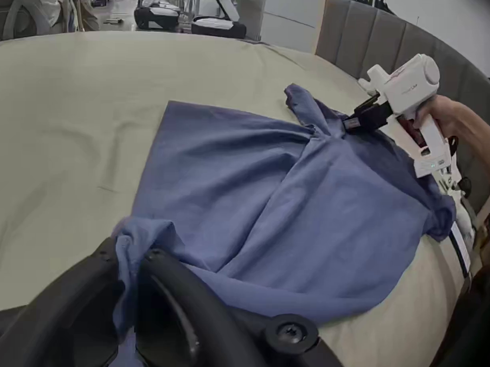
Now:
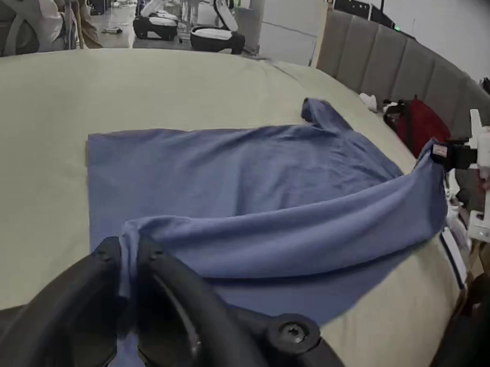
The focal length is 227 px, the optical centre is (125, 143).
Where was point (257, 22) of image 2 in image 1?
[258, 13]
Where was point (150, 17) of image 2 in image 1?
[152, 8]
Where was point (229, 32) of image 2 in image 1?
[231, 22]
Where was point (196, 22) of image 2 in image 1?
[197, 12]
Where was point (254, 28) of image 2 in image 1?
[255, 19]
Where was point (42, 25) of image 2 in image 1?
[39, 11]
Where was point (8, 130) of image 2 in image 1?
out of view
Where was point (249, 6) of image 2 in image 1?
out of view
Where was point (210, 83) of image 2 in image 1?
[203, 61]
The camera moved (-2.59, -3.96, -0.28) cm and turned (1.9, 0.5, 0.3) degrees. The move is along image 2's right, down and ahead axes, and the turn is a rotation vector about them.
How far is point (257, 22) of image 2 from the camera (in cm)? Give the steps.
Match in image 1: (258, 13)
Lens distortion: too large to triangulate
Depth by eye ≈ 253.2 cm
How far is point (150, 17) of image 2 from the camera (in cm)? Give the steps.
Match in image 1: (152, 8)
Lens distortion: too large to triangulate
Depth by eye ≈ 331.7 cm
